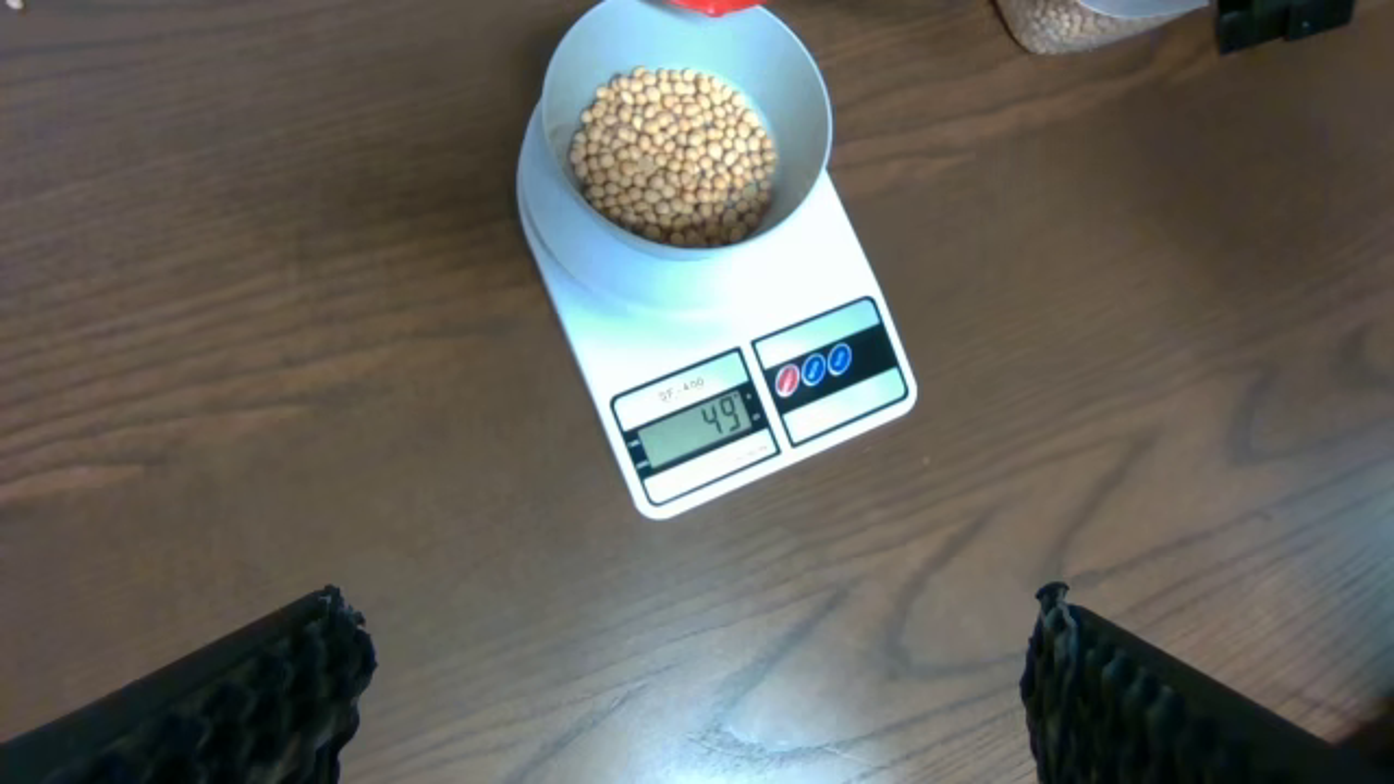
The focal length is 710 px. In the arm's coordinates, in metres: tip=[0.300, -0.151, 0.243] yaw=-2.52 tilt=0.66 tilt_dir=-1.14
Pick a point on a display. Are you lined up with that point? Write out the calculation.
Display: at (713, 421)
Going straight down, the gripper lands at: (622, 560)
Error right in the picture ~ 0.040 m
Error up in the picture ~ 0.066 m
Picture right, in the arm's axes = (cos(yaw), sin(yaw)) = (cos(-2.52), sin(-2.52)) = (-0.813, -0.582)
Picture up, in the arm's axes = (-sin(yaw), cos(yaw)) = (0.582, -0.813)
Move = error right * picture right + error up * picture up = 0.040 * (-0.813, -0.582) + 0.066 * (0.582, -0.813) = (0.006, -0.077) m
New position = tip + move = (0.300, -0.151) + (0.006, -0.077) = (0.306, -0.228) m
Length of the move = sqrt(0.006**2 + (-0.077)**2) = 0.077 m
Lined up (within 0.02 m)? 0.077 >= 0.02, so no
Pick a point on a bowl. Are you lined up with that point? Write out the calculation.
Bowl: at (737, 46)
Going straight down, the gripper lands at: (622, 560)
Error right in the picture ~ 0.040 m
Error up in the picture ~ 0.228 m
Picture right, in the arm's axes = (cos(yaw), sin(yaw)) = (cos(-2.52), sin(-2.52)) = (-0.813, -0.582)
Picture up, in the arm's axes = (-sin(yaw), cos(yaw)) = (0.582, -0.813)
Move = error right * picture right + error up * picture up = 0.040 * (-0.813, -0.582) + 0.228 * (0.582, -0.813) = (0.100, -0.209) m
New position = tip + move = (0.300, -0.151) + (0.100, -0.209) = (0.400, -0.360) m
Length of the move = sqrt(0.100**2 + (-0.209)**2) = 0.232 m
Lined up (within 0.02 m)? 0.232 >= 0.02, so no
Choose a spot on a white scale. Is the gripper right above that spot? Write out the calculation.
White scale: at (737, 349)
Going straight down, the gripper lands at: (622, 560)
Error right in the picture ~ 0.050 m
Error up in the picture ~ 0.101 m
Picture right, in the arm's axes = (cos(yaw), sin(yaw)) = (cos(-2.52), sin(-2.52)) = (-0.813, -0.582)
Picture up, in the arm's axes = (-sin(yaw), cos(yaw)) = (0.582, -0.813)
Move = error right * picture right + error up * picture up = 0.050 * (-0.813, -0.582) + 0.101 * (0.582, -0.813) = (0.018, -0.111) m
New position = tip + move = (0.300, -0.151) + (0.018, -0.111) = (0.318, -0.262) m
Length of the move = sqrt(0.018**2 + (-0.111)**2) = 0.112 m
Lined up (within 0.02 m)? 0.112 >= 0.02, so no
